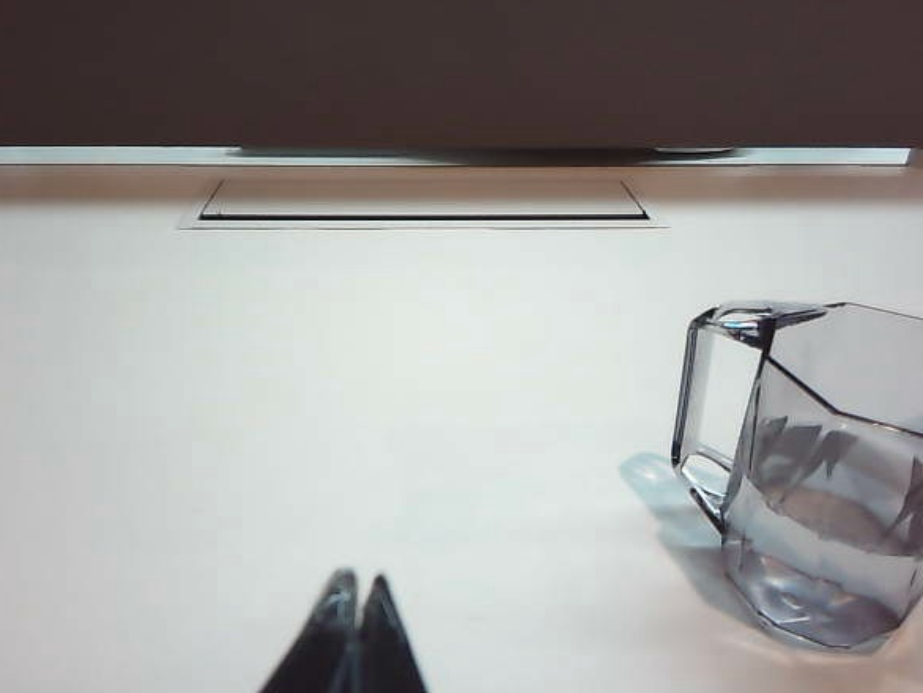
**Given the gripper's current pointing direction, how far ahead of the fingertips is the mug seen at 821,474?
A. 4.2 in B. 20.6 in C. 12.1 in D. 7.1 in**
A. 4.2 in

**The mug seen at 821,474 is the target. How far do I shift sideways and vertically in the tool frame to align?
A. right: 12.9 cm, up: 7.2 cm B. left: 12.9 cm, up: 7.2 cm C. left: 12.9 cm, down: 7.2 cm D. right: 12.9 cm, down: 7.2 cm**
D. right: 12.9 cm, down: 7.2 cm

